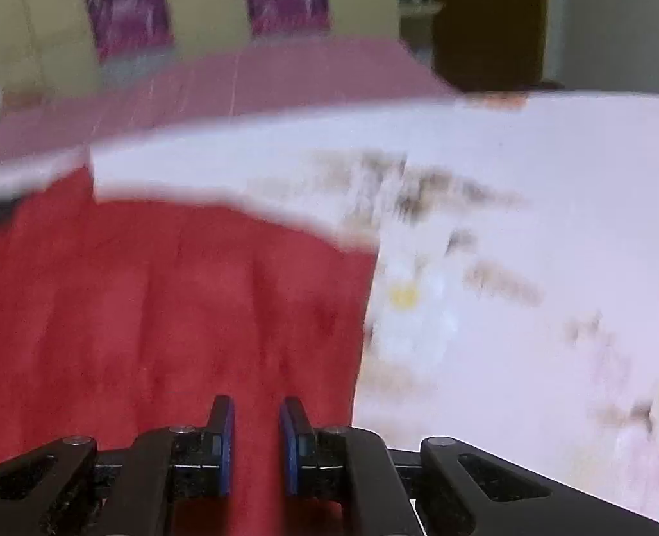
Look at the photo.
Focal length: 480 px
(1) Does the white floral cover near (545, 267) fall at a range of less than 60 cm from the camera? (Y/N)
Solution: Y
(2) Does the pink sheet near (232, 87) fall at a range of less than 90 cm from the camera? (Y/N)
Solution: N
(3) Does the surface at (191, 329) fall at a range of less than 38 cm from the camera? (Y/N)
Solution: Y
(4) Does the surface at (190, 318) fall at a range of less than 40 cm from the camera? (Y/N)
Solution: Y
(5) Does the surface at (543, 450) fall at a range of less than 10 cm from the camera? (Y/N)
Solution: N
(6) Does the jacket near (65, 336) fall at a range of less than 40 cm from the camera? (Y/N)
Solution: Y
